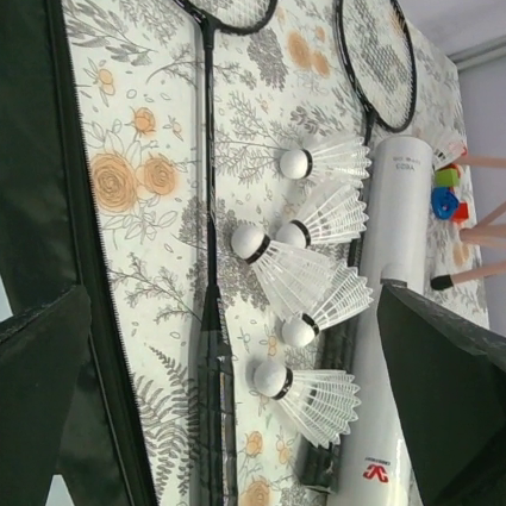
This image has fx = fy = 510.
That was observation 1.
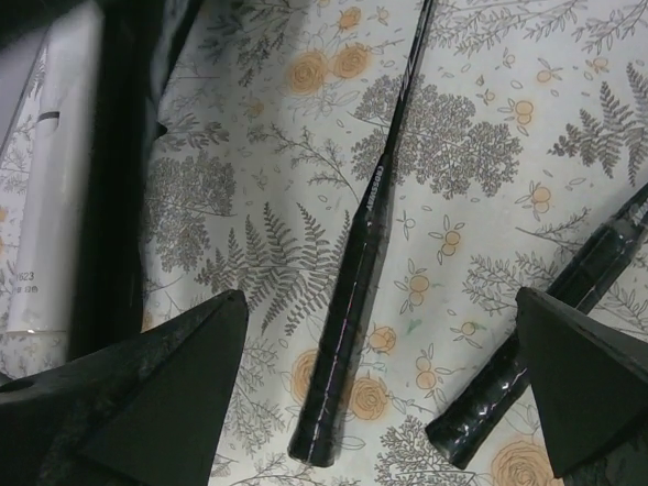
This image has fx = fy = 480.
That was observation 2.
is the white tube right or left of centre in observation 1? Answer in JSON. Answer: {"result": "right"}
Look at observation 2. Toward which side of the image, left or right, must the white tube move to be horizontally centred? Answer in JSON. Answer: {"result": "right"}
